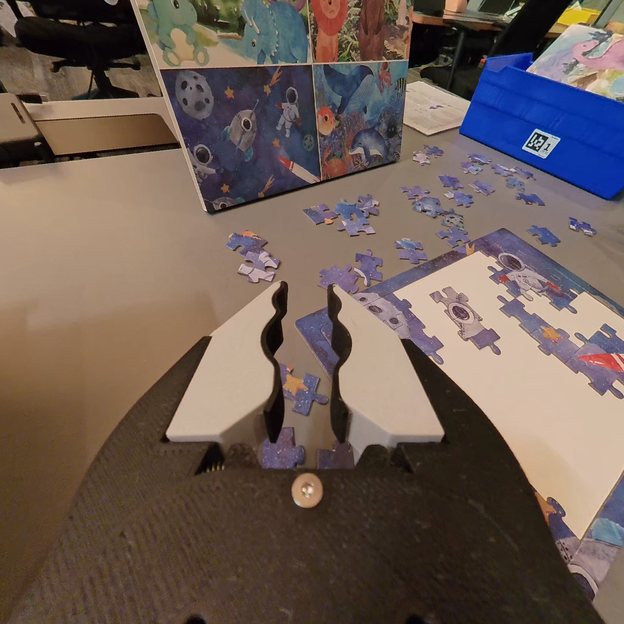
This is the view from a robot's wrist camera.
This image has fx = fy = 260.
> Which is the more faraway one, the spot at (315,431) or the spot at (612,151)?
spot at (612,151)
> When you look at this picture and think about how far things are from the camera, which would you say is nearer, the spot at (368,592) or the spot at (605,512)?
spot at (368,592)
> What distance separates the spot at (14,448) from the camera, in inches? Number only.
5.5
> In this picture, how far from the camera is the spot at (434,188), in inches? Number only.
14.3
